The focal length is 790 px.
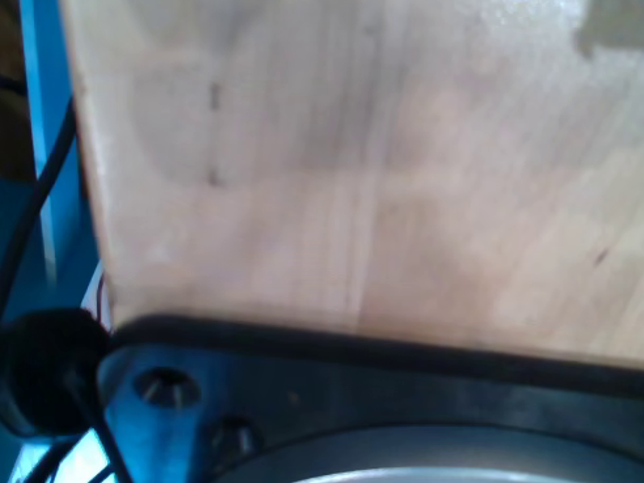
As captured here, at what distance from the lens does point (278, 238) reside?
0.123 metres

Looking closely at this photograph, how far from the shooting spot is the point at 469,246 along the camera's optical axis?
121 mm

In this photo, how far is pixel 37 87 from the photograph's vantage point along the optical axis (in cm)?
98.5

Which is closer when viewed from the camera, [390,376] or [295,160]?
[295,160]

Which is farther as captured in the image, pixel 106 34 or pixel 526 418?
pixel 526 418

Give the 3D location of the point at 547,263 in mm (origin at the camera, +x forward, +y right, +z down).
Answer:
(122, 34, 3)

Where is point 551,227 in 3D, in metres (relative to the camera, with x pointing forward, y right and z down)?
(0.117, 0.034, -0.002)

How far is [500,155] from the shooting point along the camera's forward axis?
108 mm

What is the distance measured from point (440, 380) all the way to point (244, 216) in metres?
0.044

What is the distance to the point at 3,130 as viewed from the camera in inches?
46.58

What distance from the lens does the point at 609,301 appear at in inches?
4.98

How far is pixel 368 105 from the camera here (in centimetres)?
10.5

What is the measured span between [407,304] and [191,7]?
0.195 feet

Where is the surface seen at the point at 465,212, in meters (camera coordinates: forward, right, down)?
(0.116, 0.021, -0.004)

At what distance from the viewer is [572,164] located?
0.356 feet

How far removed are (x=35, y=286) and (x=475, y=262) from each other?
3.684 feet

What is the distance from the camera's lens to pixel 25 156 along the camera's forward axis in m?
1.213

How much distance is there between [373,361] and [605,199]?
4.6 centimetres

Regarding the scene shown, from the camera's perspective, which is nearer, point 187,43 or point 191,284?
point 187,43

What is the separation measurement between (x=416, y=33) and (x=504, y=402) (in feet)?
0.226
